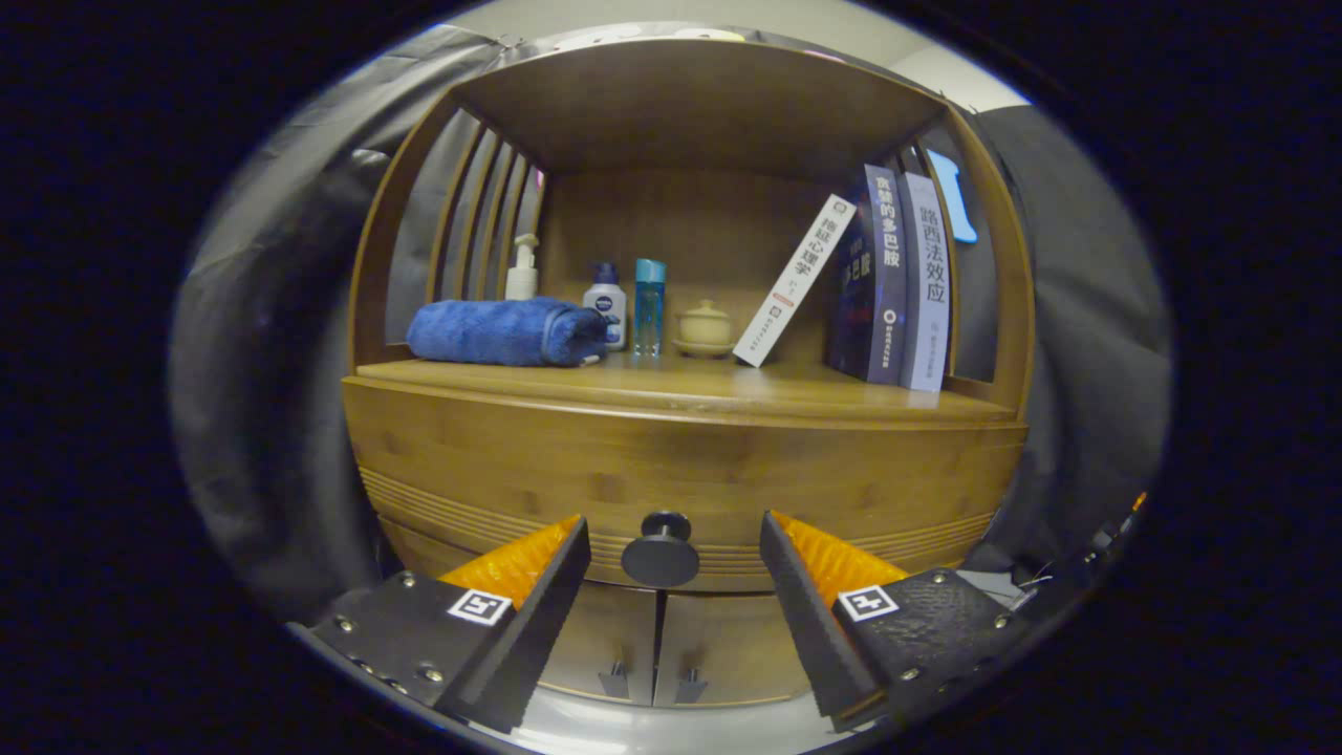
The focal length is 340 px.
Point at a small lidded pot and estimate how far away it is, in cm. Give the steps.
Pixel: (706, 327)
Opposite edges: (677, 328), (732, 328)
Size in pixels = 732 - 677 = 55 px
Real size ≈ 6.7 cm
Distance from the camera = focal length * real size / size in pixels = 340 * 6.7 / 55 = 41.4 cm
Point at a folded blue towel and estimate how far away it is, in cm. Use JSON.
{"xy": [504, 331], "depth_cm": 24.0}
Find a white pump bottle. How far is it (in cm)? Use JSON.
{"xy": [522, 271], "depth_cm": 41.5}
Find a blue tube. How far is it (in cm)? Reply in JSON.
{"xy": [649, 306], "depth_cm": 43.4}
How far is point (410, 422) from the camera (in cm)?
18.6
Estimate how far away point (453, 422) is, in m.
0.184
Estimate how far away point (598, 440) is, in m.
0.183
